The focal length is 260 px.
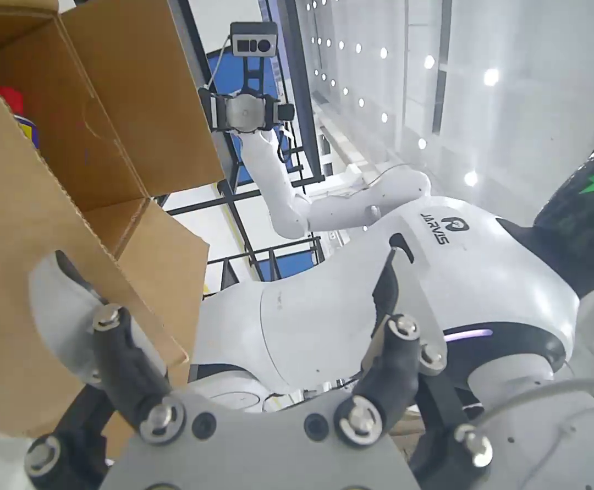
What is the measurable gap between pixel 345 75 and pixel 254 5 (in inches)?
202.62

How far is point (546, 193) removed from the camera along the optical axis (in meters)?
3.951

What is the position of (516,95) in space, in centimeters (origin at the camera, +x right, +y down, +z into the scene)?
(316.6, -213.7, 388.7)

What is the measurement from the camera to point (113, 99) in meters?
0.287

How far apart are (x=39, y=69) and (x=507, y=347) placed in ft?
2.056

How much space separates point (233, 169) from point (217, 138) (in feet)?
0.463

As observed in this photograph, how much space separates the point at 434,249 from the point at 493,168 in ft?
17.709

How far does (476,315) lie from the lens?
1.084 feet

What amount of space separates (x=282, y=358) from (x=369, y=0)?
7.365 m

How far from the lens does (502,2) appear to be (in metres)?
3.528

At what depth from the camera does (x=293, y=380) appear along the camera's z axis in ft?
1.573

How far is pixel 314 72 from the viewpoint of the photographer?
656.4 cm

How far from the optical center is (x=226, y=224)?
3151mm

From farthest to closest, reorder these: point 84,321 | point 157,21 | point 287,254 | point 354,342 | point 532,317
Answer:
point 287,254
point 354,342
point 532,317
point 157,21
point 84,321

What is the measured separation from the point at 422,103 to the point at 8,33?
21.184 feet

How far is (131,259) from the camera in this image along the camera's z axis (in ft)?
0.907

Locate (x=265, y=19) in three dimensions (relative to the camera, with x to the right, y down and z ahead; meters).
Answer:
(-0.264, -2.018, 2.228)

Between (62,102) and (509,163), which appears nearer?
(62,102)

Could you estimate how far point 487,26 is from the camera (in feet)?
12.679

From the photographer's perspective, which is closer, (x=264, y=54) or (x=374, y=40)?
(x=264, y=54)

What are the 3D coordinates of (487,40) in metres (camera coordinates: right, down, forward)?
(2.862, -3.046, 3.939)

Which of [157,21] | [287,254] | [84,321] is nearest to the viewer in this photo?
[84,321]

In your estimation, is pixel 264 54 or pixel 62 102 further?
pixel 264 54
